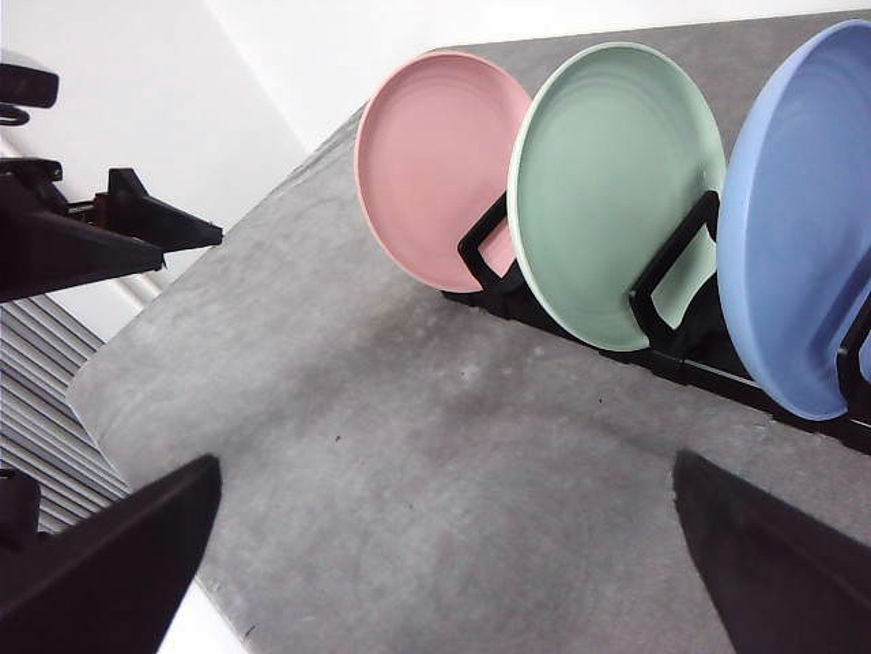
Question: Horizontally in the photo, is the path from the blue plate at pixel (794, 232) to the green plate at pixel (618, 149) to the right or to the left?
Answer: Left.

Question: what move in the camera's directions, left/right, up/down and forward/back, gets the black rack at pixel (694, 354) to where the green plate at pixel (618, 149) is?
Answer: Left 0.05 meters, up 0.14 meters, forward 0.01 meters.

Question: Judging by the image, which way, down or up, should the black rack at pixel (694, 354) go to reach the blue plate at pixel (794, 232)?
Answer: Up.

